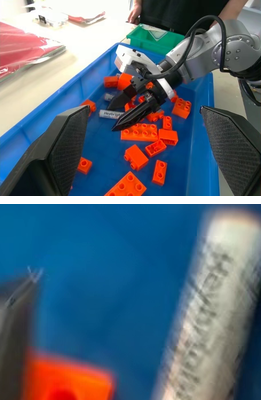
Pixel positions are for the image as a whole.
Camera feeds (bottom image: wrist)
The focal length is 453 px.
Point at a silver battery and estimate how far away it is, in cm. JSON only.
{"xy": [212, 324], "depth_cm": 9.5}
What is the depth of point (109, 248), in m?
0.11
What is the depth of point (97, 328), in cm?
10.7
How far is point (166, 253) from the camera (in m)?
0.11
